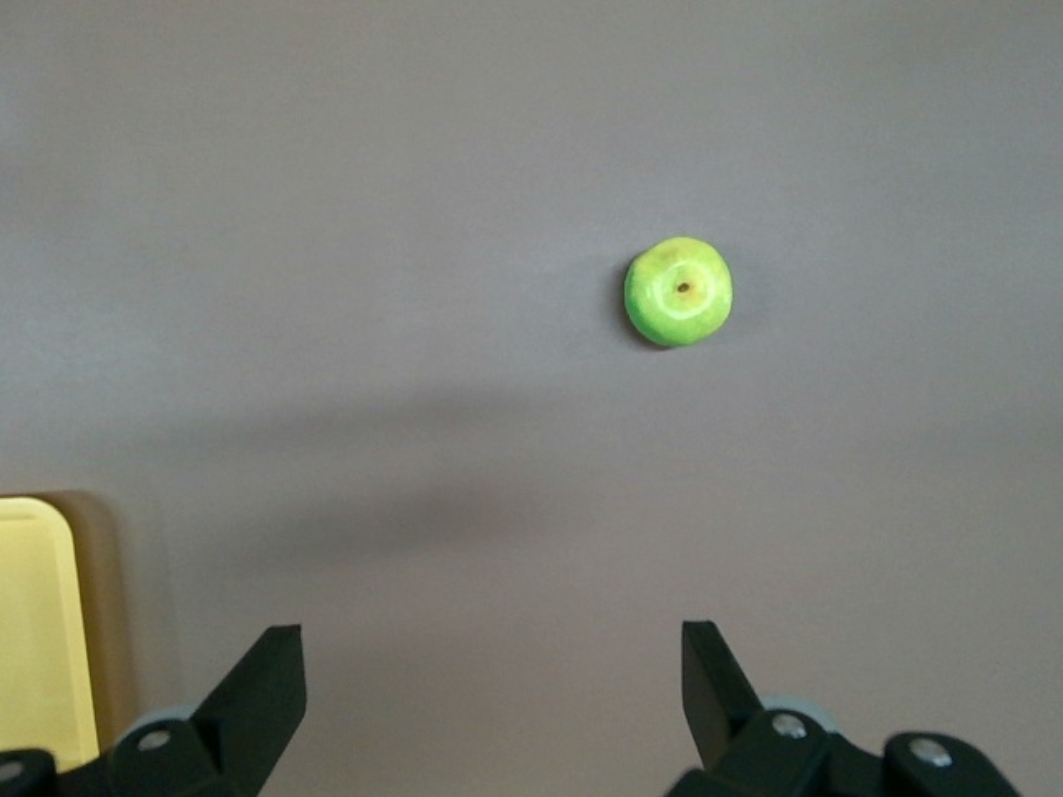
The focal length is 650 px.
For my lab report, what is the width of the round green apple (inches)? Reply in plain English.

roughly 3.0 inches

